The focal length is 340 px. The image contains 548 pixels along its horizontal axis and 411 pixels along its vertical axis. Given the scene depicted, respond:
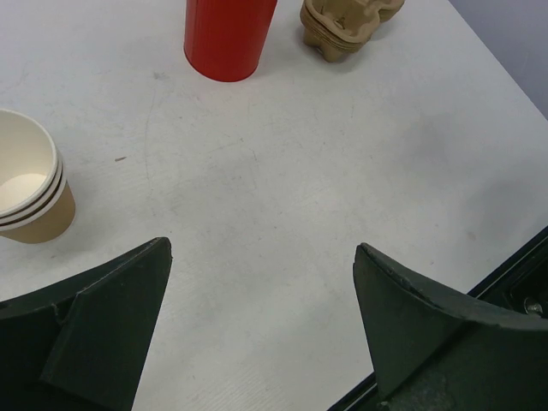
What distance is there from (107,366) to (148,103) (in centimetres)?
38.1

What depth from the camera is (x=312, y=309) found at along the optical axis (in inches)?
14.90

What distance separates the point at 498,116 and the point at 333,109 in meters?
0.328

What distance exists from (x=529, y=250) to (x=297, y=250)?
36.7 cm

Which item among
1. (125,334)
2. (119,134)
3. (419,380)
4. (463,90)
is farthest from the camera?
(463,90)

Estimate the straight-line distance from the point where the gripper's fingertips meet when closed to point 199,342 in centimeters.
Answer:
23.0

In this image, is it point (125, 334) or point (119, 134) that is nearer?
point (125, 334)

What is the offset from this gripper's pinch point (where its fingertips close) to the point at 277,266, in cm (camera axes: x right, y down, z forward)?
(1.1, 4.8, 23.6)

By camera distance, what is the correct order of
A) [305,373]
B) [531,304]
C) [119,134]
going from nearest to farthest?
[305,373]
[119,134]
[531,304]

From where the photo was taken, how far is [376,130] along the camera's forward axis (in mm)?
500

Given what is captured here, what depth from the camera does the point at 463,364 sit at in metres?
0.063

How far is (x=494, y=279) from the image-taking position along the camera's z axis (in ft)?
1.516

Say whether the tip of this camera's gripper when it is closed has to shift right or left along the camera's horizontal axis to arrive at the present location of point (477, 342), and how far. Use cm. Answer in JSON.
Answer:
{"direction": "right", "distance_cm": 4.1}

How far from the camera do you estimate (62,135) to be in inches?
14.63

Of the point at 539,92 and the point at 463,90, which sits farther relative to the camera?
the point at 539,92

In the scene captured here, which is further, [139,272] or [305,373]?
[305,373]

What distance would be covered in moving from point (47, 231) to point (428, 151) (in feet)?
1.641

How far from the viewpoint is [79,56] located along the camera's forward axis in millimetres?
412

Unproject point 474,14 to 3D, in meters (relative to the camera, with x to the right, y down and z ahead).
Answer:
(0.429, -0.412, 0.705)

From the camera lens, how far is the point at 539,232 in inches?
20.27

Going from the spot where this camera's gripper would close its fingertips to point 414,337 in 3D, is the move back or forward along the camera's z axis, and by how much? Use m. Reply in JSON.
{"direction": "back", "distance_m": 0.065}

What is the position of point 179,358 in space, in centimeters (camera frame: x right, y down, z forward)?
(-9.0, 14.5, 32.6)

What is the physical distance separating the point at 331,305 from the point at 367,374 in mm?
83

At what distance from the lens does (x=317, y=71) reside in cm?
51.1

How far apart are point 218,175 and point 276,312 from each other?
172 mm

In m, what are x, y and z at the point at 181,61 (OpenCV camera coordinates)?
(-0.123, -0.199, 0.451)

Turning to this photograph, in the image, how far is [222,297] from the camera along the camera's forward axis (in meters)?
0.357
